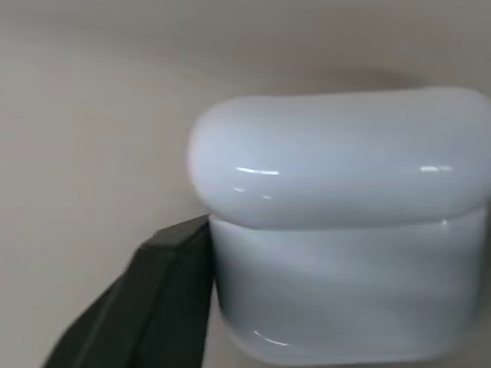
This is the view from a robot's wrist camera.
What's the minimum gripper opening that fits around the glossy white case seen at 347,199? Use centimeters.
My estimate is 5 centimeters.
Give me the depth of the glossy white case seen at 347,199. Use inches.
3 inches.
